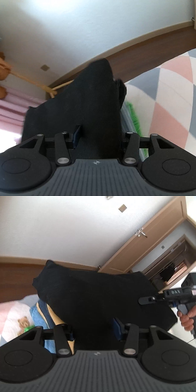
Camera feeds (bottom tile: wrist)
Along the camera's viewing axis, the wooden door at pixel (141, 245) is 64in out.
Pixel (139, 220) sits 46in from the camera.
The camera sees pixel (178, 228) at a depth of 85in.
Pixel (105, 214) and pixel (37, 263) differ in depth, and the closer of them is pixel (105, 214).
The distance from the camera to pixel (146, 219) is 47in.
